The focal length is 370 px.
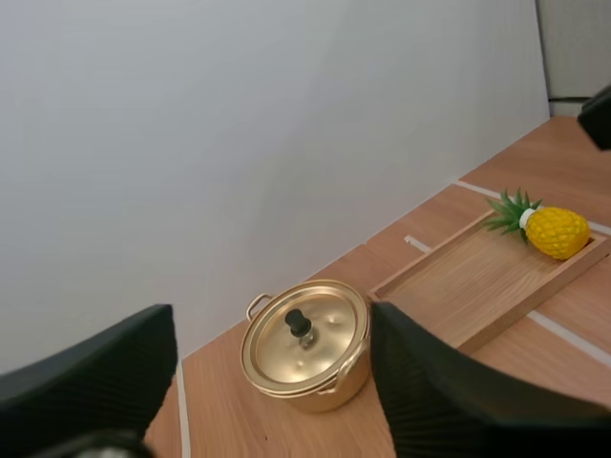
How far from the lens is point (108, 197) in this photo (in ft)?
1.659

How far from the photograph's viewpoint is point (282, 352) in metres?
0.446

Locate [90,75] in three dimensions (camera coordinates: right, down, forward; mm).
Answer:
(-272, -186, 449)

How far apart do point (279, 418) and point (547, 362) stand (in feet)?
1.026

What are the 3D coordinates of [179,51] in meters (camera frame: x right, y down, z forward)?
(-0.172, -0.229, 0.476)

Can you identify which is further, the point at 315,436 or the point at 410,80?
the point at 410,80

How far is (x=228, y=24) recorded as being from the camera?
0.487 metres

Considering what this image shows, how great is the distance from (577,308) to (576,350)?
0.188 feet

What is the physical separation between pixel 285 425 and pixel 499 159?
613 millimetres

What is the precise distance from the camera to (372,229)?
69.6cm

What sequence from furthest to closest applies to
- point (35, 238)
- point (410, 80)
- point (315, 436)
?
point (410, 80) → point (35, 238) → point (315, 436)

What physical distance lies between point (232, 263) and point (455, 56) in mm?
519

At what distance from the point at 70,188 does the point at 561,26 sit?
0.844 metres

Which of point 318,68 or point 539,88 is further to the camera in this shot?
point 539,88

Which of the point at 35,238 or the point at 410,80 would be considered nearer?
the point at 35,238

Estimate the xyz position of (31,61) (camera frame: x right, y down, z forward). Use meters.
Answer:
(-0.324, -0.192, 0.424)

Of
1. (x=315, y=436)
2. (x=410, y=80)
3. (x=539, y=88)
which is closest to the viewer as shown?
(x=315, y=436)

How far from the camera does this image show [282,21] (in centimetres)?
51.0

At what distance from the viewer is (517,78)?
0.699 m

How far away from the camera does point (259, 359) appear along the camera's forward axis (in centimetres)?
45.9

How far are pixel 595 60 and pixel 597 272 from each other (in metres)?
0.438

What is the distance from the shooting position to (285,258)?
64.8 centimetres

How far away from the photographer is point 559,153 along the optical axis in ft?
2.157
